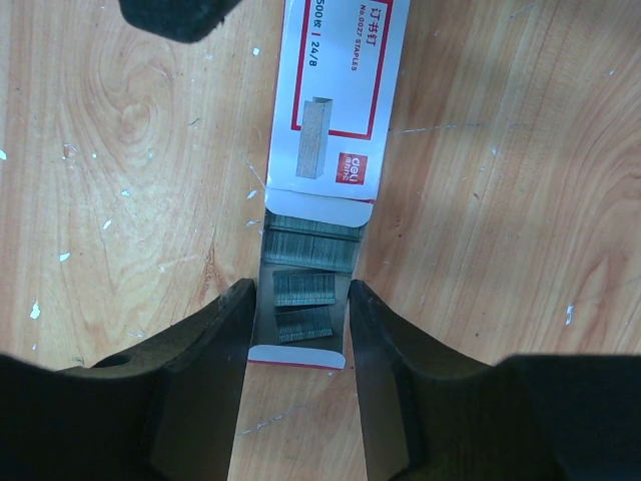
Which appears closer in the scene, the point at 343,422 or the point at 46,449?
the point at 46,449

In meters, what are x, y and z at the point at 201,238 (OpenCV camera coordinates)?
(-0.044, 0.000, 0.147)

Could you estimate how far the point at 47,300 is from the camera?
14.9 centimetres

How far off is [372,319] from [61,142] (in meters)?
0.12

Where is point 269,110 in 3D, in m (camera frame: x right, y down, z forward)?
(-0.017, -0.045, 0.136)

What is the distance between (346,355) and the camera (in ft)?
0.54

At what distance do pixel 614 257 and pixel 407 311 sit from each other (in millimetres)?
89

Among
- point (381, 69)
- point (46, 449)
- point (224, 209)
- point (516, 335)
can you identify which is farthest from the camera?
point (516, 335)

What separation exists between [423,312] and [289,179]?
0.08 m

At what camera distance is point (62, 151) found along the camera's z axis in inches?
5.33

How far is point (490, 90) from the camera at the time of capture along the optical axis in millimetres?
139

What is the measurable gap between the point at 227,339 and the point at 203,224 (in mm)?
55

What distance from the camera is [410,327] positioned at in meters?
0.10

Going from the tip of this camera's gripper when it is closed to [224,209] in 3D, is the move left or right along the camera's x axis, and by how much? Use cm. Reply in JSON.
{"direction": "left", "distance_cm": 2.8}

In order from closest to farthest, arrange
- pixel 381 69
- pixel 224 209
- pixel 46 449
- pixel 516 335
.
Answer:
pixel 46 449
pixel 381 69
pixel 224 209
pixel 516 335

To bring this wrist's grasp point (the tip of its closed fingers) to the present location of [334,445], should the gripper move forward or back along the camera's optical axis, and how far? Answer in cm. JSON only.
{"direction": "forward", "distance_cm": 2.7}

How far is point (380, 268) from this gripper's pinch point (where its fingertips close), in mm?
33

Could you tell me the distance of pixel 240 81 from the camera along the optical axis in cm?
13.3

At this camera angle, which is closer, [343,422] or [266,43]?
[266,43]

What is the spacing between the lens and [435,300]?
16.0 centimetres

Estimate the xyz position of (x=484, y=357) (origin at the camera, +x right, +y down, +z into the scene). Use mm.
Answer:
(73, 52, 169)

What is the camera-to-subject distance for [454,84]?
5.44 inches

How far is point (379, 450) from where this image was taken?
0.271 feet

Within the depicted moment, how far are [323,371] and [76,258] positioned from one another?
10.7 cm

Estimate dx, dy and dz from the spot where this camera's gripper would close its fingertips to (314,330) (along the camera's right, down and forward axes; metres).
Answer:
(0.005, 0.016, 0.000)

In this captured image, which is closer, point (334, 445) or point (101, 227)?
point (101, 227)

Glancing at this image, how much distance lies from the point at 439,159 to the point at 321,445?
134 millimetres
